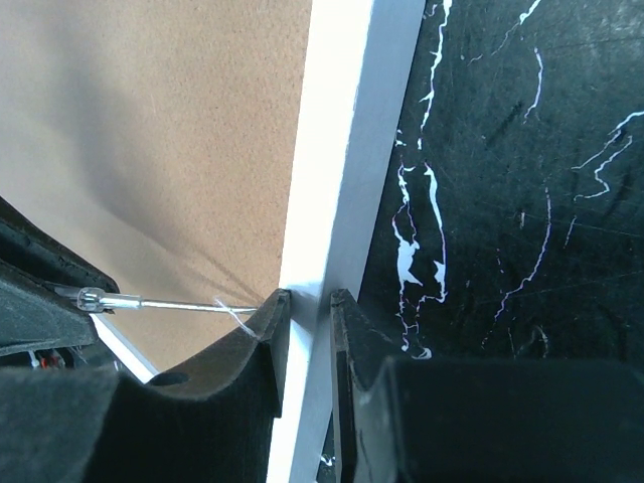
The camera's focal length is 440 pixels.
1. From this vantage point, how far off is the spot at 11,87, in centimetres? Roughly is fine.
It's roughly 30 cm from the lens.
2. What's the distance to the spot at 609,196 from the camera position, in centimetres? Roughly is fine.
The depth is 10 cm.
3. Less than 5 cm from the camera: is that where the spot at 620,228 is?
No
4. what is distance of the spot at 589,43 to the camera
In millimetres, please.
Looks like 95 mm.
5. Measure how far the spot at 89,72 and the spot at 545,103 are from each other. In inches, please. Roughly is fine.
The distance is about 8 in.
